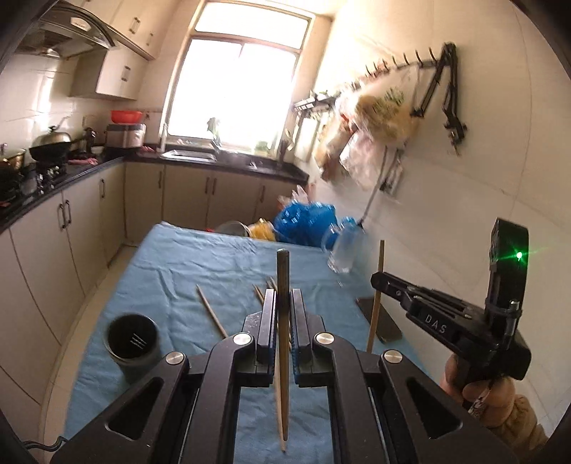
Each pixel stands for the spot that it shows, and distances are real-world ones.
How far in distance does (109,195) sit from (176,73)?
1345 mm

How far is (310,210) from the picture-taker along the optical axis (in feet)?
3.196

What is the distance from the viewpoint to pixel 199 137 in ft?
6.156

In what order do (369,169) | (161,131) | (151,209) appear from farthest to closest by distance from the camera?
1. (161,131)
2. (151,209)
3. (369,169)

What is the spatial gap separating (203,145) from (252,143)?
47.7 cm

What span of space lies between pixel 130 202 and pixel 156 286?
4.652ft

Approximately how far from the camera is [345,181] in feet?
3.641

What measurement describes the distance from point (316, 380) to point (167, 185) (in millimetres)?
1676

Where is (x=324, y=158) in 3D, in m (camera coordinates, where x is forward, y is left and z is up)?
(1.156, -0.228, 0.447)

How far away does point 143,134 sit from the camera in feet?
4.373

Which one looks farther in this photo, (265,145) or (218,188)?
(265,145)

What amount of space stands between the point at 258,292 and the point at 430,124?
2.529 feet

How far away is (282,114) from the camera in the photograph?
186.7cm

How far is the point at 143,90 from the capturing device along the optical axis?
1.411 meters

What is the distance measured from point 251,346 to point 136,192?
5.830ft

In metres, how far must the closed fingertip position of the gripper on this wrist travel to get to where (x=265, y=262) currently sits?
0.517

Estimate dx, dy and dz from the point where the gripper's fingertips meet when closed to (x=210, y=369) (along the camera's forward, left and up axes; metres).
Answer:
(-0.070, 0.024, -0.009)

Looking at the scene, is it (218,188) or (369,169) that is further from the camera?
(218,188)

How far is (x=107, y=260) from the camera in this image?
1.215 meters

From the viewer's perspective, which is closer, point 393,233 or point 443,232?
point 443,232

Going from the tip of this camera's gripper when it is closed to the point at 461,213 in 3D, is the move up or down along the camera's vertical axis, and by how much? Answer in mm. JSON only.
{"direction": "up", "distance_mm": 103}

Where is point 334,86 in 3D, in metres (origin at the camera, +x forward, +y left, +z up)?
(1.001, -0.285, 0.857)

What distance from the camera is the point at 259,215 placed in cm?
168.9

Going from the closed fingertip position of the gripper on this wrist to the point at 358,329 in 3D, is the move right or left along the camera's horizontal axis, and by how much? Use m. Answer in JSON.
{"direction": "right", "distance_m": 0.182}

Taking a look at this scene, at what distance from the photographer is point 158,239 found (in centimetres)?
58.0

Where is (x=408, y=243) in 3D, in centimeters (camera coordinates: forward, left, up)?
(65.7, -42.3, -1.7)

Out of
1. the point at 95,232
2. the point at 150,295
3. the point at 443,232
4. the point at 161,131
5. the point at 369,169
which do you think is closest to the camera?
the point at 150,295
